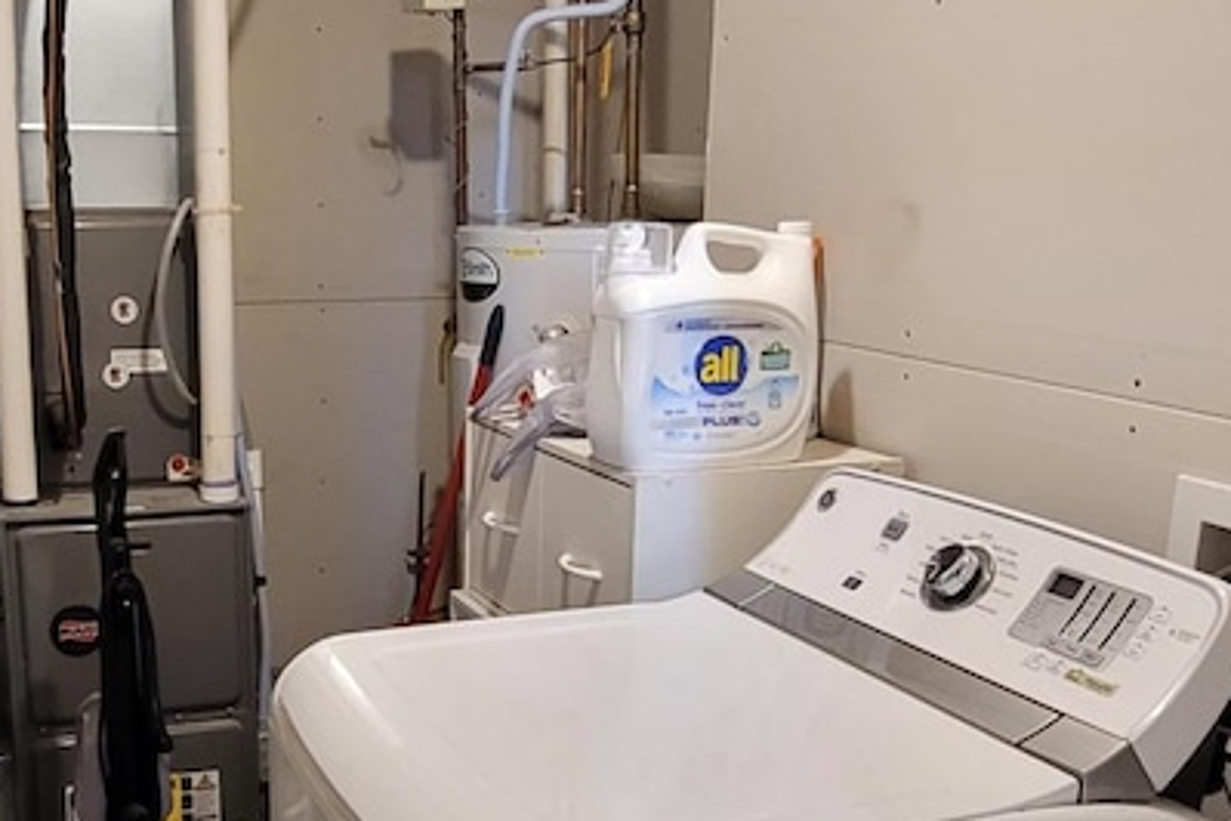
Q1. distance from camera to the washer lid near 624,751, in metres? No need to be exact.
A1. It's roughly 1.72 m from the lens.

